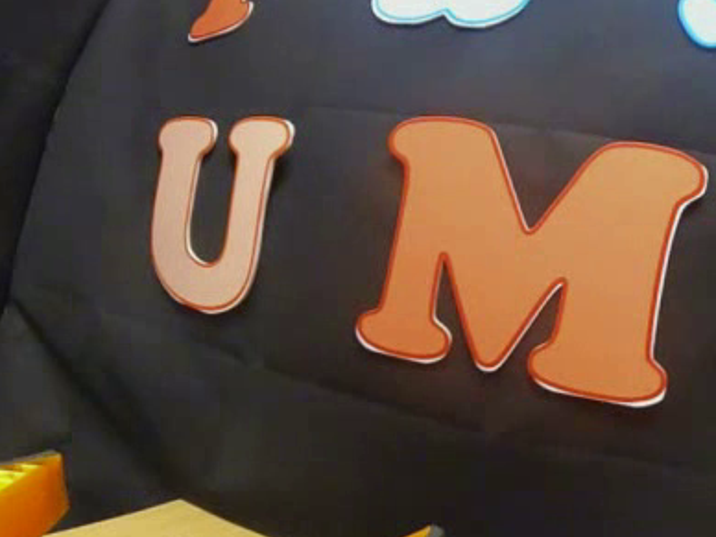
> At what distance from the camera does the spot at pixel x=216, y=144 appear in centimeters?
81.8 centimeters
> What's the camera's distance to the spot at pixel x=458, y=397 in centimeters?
63.7 centimeters
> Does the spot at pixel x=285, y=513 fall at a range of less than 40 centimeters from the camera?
nope
